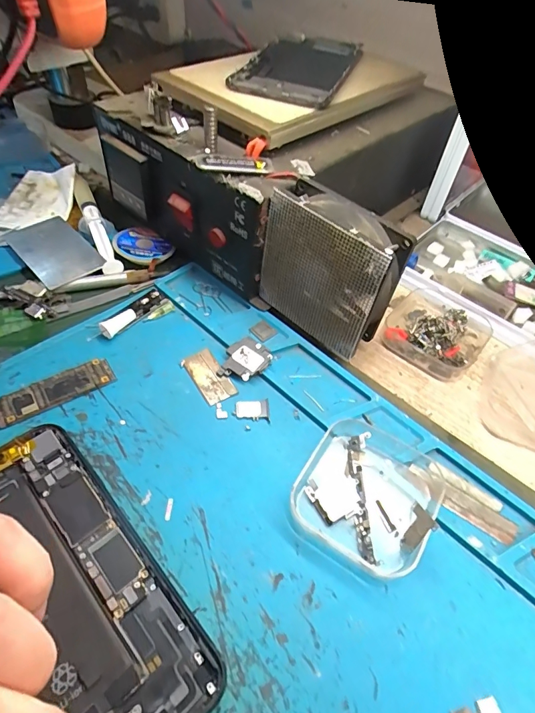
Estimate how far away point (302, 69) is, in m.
0.301
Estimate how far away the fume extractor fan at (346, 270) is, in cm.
25.3
